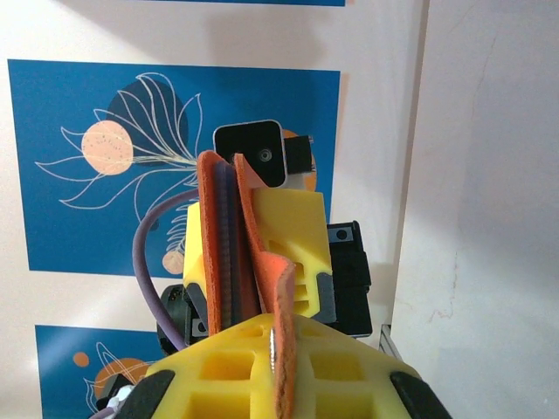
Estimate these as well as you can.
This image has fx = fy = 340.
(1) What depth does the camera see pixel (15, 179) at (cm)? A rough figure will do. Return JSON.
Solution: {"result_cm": 67}
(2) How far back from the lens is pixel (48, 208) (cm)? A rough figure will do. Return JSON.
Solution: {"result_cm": 68}
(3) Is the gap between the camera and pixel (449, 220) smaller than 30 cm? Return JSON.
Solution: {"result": false}
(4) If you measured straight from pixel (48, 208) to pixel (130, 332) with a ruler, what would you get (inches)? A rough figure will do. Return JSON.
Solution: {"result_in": 12}
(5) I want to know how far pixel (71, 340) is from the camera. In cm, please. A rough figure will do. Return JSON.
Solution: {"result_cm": 74}
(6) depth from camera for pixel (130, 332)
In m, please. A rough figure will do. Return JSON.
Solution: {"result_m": 0.73}
